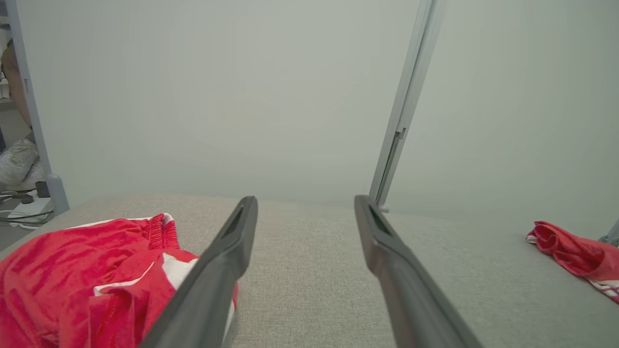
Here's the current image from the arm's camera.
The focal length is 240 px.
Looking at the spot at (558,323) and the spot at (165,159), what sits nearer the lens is the spot at (558,323).
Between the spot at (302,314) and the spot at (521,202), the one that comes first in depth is the spot at (302,314).
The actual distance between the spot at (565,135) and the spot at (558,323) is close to 813mm.
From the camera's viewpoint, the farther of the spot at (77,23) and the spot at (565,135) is the spot at (565,135).
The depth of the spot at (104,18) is 585mm.
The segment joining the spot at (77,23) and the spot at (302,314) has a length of 831mm.
